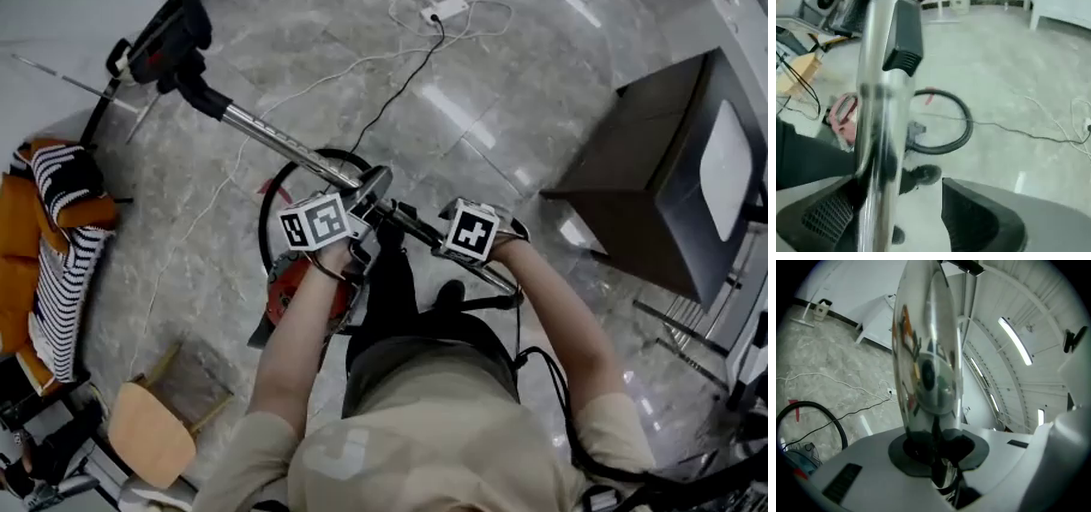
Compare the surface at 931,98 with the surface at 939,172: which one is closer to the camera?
the surface at 939,172
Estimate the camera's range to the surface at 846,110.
50.7 centimeters
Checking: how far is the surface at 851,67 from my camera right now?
144.1 centimeters
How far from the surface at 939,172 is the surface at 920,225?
29.4 centimeters
